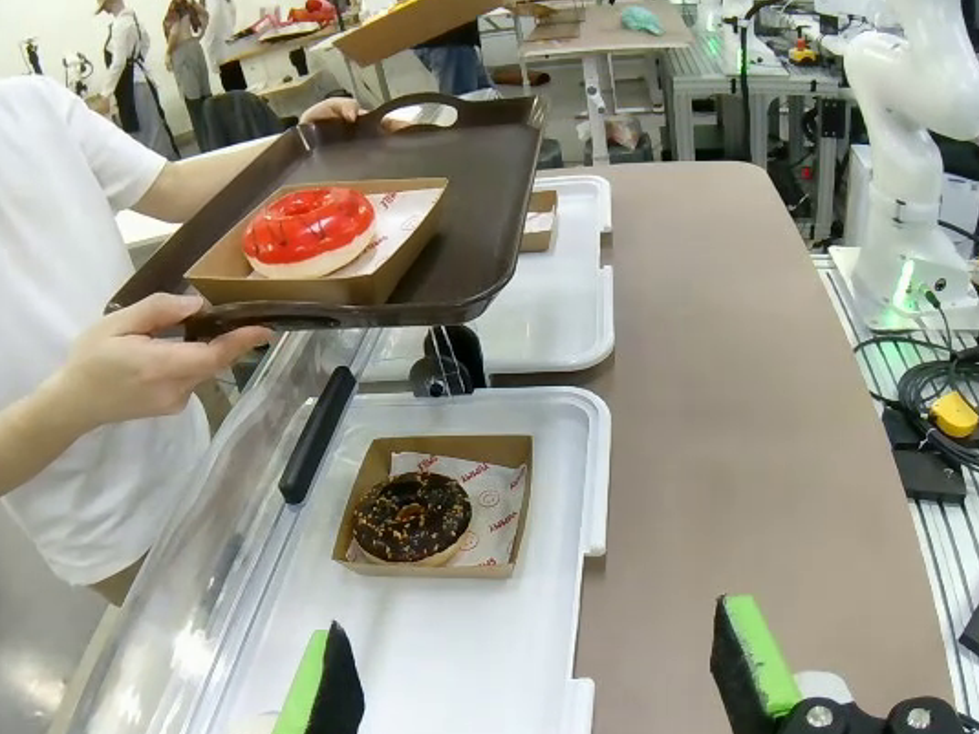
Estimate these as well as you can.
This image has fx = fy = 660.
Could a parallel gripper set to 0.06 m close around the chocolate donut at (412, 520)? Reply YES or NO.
NO
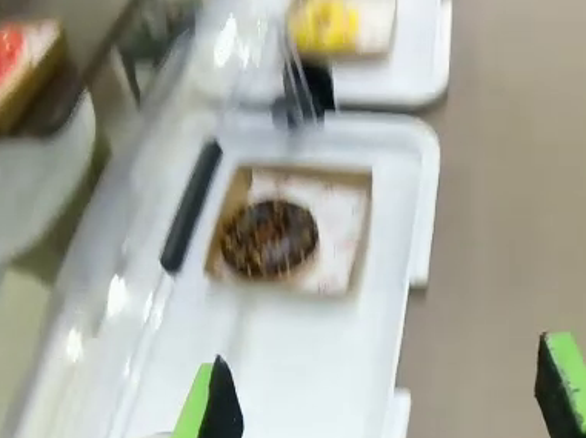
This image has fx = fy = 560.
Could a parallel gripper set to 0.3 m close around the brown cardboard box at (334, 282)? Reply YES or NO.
YES
